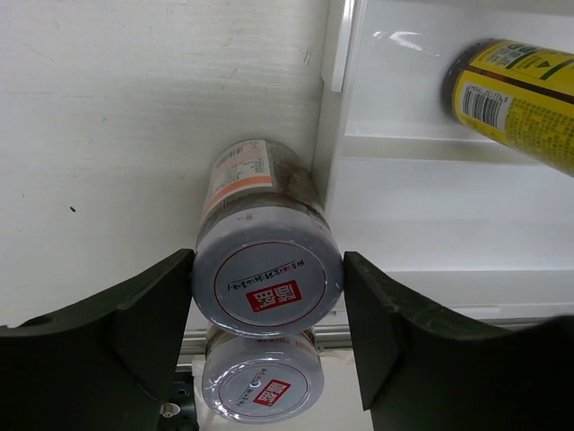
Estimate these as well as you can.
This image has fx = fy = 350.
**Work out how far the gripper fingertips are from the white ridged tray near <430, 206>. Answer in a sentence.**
The white ridged tray near <430, 206> is located 0.138m from the end effector's fingertips.

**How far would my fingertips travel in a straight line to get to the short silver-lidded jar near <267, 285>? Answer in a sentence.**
Right now, the short silver-lidded jar near <267, 285> is 0.015m from the gripper tips.

